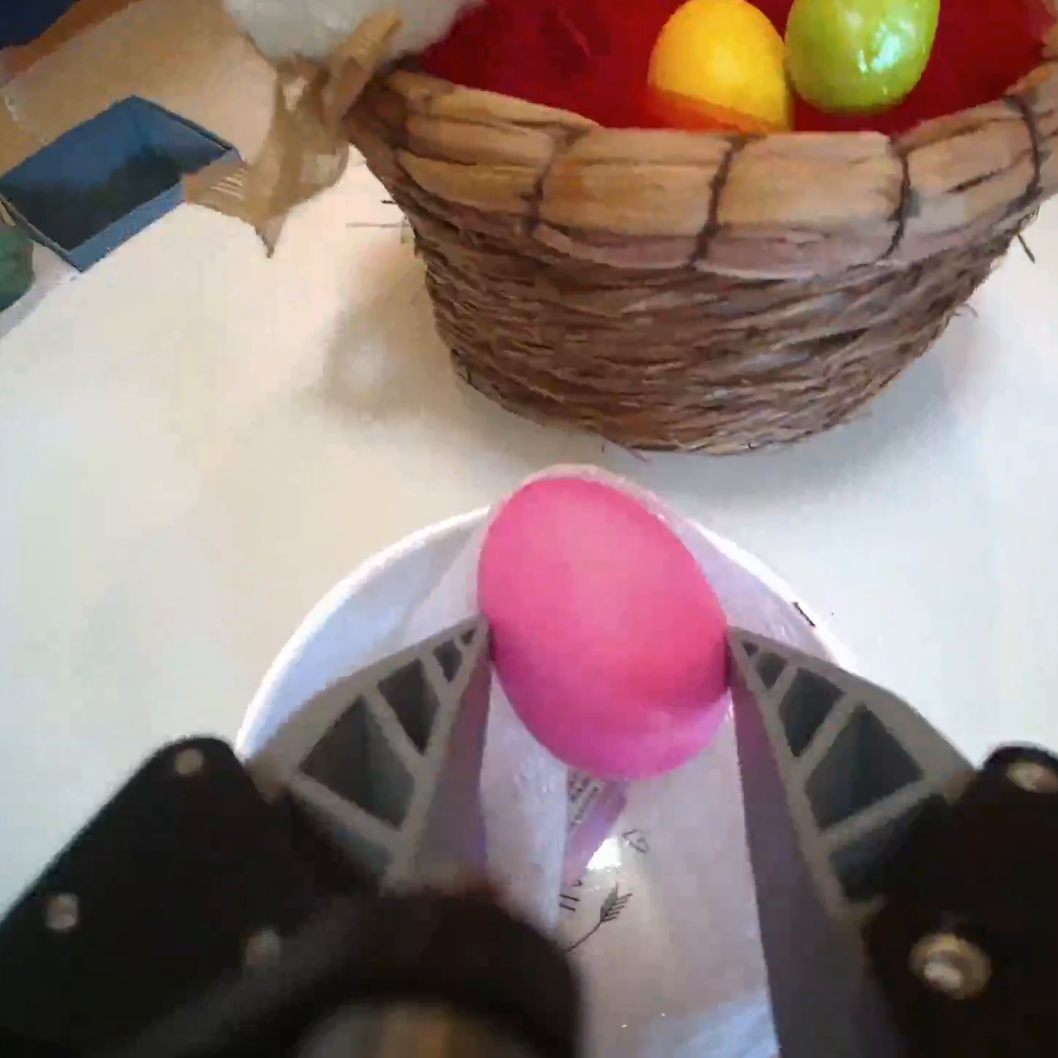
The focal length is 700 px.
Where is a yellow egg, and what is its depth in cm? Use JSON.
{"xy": [718, 62], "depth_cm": 16.4}
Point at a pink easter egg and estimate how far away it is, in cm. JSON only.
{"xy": [602, 639], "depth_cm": 11.3}
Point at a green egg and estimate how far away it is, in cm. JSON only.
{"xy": [863, 21], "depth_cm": 14.7}
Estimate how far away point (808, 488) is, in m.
0.237
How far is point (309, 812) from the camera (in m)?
0.074
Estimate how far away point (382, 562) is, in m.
0.166
